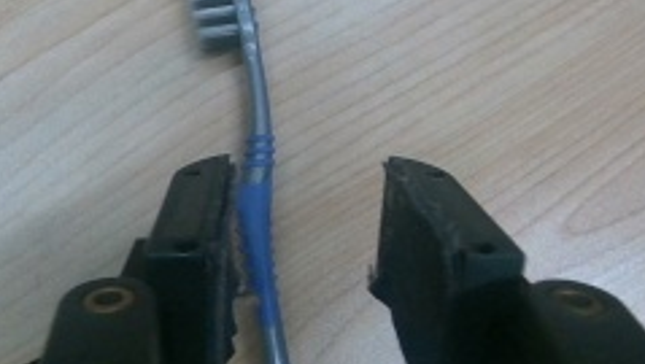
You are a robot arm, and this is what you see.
From the camera, how far is the blue toothbrush at (260,155)? (Unit: inches) No need to be exact. Answer: about 6 inches
How long would a straight line from point (284,47) to point (90,71) be? (Unit: inches) No need to be exact. Answer: about 2 inches
What is the distance between the camera and point (284,47)? (Unit: inches) No need to be exact. Answer: about 7 inches
I need to know if point (300,184) is closer than 20 inches to the camera. Return a boolean. Answer: true
distance camera point (573,214)
(Unit: inches) No need to be exact. Answer: about 7 inches
Taking 10 inches as the threshold, is point (31,233) beyond it from the camera? Return a boolean. Answer: false
Quick one: depth of point (90,71)? (Unit: inches) No need to be exact. Answer: about 6 inches
How far does point (68,4) lie from the point of view of this shot? (Unit: inches) No need to be exact. Answer: about 6 inches
